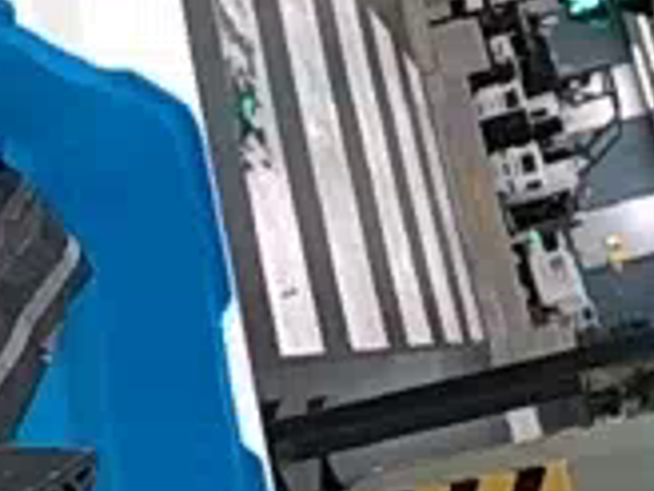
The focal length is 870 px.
Depth to the point at column 400, row 253, please. In m, please. Digits only.
4.60
How far is the point at column 161, row 209 away from the point at column 221, row 57, in m? Digits only.
2.43
Does the point at column 221, row 57 lie farther from the camera than the point at column 440, row 413? Return a boolean.
true
